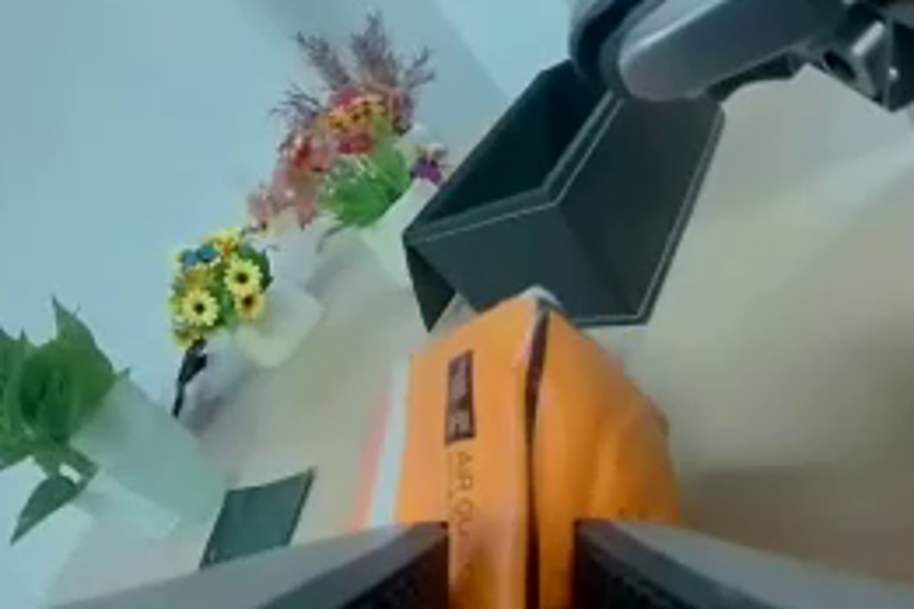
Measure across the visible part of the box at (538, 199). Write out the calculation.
Actual size ≈ 14.5 cm
Opposite edges: (456, 169), (672, 250)
Size in pixels = √((672 − 456)² + (250 − 169)²) = 231 px
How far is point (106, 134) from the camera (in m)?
0.84
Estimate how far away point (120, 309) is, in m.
0.83
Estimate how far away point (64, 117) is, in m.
0.78
